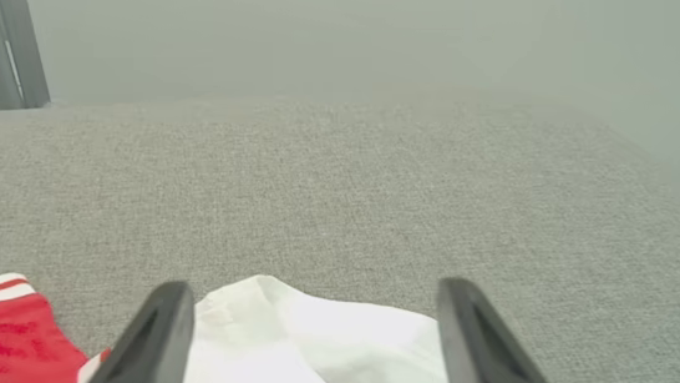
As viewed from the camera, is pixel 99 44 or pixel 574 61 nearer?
pixel 99 44

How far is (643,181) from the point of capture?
0.372m

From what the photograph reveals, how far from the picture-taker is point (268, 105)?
0.432 m

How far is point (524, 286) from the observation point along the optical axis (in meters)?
0.268

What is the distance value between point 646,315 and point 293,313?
15.7cm

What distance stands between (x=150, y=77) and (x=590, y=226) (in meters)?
0.556

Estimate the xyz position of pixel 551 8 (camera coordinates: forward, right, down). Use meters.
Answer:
(0.778, 0.252, -0.218)

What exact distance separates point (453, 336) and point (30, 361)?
6.26 inches

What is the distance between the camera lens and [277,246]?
0.275 metres

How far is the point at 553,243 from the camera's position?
0.977 ft

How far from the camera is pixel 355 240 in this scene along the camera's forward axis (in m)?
0.284

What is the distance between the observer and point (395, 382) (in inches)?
7.48

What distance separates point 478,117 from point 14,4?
51.8cm

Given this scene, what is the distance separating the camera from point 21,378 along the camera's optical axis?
0.564ft

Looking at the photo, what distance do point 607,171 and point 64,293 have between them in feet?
1.009

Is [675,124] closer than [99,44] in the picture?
No

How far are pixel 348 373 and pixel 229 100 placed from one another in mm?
292

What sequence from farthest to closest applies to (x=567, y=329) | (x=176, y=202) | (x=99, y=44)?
(x=99, y=44), (x=176, y=202), (x=567, y=329)

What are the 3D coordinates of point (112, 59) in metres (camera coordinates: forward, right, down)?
(0.701, -0.263, -0.152)

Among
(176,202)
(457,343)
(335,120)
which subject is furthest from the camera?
(335,120)

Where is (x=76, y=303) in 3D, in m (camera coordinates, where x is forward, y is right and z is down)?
(0.231, -0.105, 0.044)

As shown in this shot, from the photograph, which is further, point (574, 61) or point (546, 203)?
point (574, 61)

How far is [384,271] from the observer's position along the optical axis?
0.266 meters
